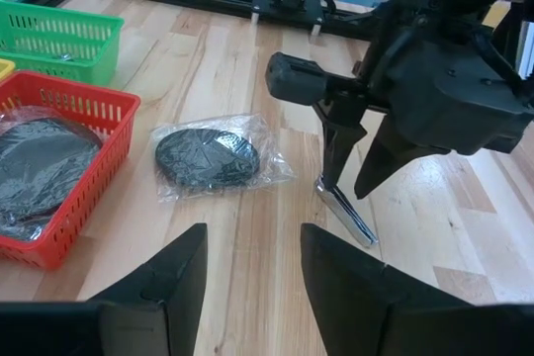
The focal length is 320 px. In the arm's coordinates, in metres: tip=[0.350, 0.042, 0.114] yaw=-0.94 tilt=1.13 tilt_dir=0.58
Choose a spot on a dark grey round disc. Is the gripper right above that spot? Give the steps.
Dark grey round disc: pixel (206, 158)
Spot straight below the gripper: (225, 353)
Error right in the image ~ -0.022 m
Error up in the image ~ 0.162 m
Image right, in the arm's axes = (cos(yaw), sin(yaw)) = (cos(-0.94), sin(-0.94)) = (0.590, -0.808)
Image up, in the arm's axes = (-sin(yaw), cos(yaw)) = (0.808, 0.590)
Move = error right * image right + error up * image up = -0.022 * (0.590, -0.808) + 0.162 * (0.808, 0.590) = (0.118, 0.113) m
New position = tip + move = (0.350, 0.042) + (0.118, 0.113) = (0.468, 0.155) m
Length of the move = sqrt(0.118**2 + 0.113**2) = 0.163 m
Lined up (within 0.02 m)? 0.163 >= 0.02, so no
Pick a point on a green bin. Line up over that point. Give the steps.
Green bin: pixel (59, 43)
Spot straight below the gripper: (225, 353)
Error right in the image ~ -0.210 m
Error up in the image ~ 0.325 m
Image right, in the arm's axes = (cos(yaw), sin(yaw)) = (cos(-0.94), sin(-0.94)) = (0.590, -0.808)
Image up, in the arm's axes = (-sin(yaw), cos(yaw)) = (0.808, 0.590)
Move = error right * image right + error up * image up = -0.210 * (0.590, -0.808) + 0.325 * (0.808, 0.590) = (0.139, 0.361) m
New position = tip + move = (0.350, 0.042) + (0.139, 0.361) = (0.489, 0.403) m
Length of the move = sqrt(0.139**2 + 0.361**2) = 0.387 m
Lined up before moving (within 0.02 m)? 0.387 >= 0.02, so no
